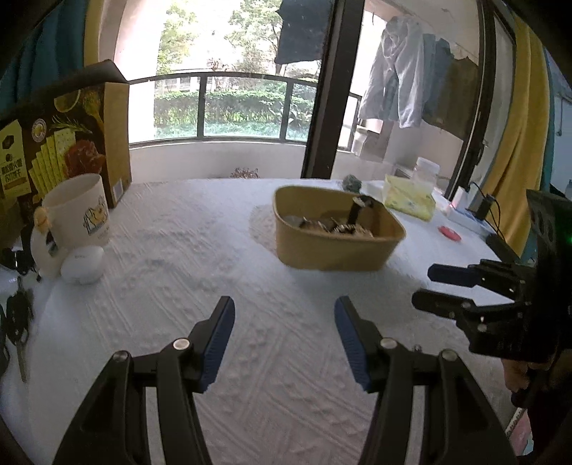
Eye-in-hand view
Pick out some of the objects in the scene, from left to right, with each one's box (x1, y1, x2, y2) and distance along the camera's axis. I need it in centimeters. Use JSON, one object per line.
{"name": "tan plastic basket", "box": [273, 186, 406, 271], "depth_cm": 23.0}
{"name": "yellow tissue pack", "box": [382, 176, 436, 222], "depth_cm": 40.8}
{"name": "clear plastic jar", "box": [412, 157, 440, 194], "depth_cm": 43.9}
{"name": "red plastic object", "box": [438, 226, 462, 242], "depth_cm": 37.0}

